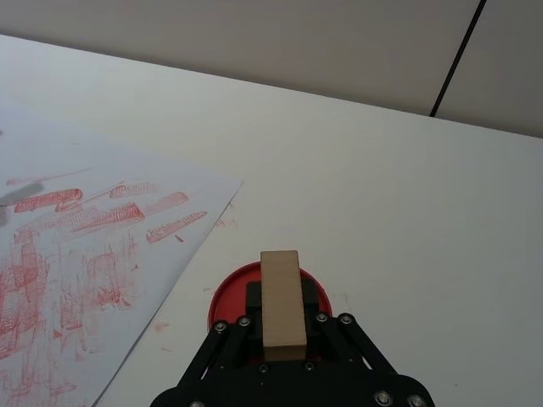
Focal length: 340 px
Say whether the surface at (x=483, y=208) sits closer to the lens than the surface at (x=396, y=304) does. (yes/no)
no
I'd like the distance from the camera to the surface at (x=388, y=255). Roughly is fine.
23 centimetres
What's the depth of the surface at (x=206, y=392) in this frame? Roughly is fine.
10 centimetres
what is distance of the surface at (x=380, y=274) to the camera
Roughly is fine.
22 centimetres
